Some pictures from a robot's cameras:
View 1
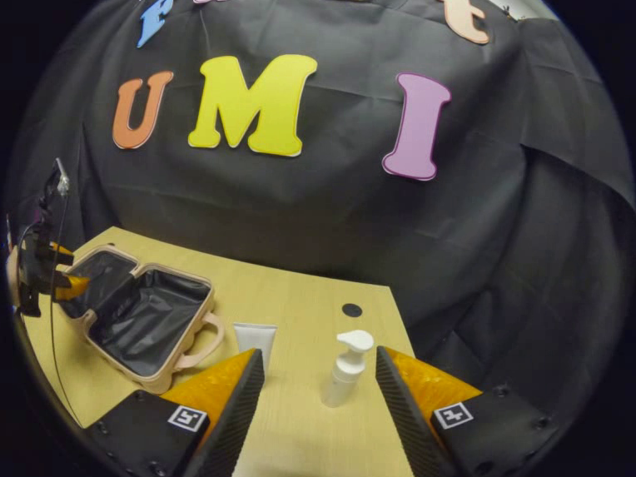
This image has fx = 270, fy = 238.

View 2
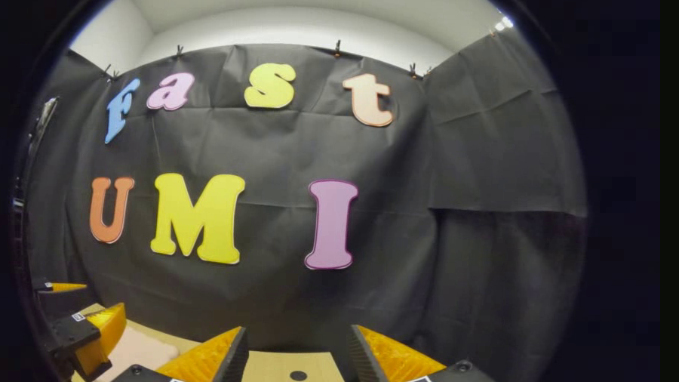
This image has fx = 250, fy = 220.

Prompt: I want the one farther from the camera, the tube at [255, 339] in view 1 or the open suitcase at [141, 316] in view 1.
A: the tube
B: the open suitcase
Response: B

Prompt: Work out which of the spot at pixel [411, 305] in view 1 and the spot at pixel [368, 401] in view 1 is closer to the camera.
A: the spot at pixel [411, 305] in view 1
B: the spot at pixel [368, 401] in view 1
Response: B

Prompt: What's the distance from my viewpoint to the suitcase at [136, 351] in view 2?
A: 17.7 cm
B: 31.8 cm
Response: B

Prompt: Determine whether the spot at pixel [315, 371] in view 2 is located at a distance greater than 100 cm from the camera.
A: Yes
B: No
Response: B

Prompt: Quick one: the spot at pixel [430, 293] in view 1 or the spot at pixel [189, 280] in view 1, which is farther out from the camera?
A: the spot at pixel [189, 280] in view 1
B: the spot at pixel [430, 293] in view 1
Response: B

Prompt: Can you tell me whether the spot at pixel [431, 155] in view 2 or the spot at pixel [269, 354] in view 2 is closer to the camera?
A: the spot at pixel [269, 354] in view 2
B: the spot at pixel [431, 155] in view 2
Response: A

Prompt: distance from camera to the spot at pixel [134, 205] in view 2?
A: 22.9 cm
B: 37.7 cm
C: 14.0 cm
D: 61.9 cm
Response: D

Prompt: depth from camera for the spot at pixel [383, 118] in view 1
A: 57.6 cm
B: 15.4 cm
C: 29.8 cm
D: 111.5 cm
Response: A

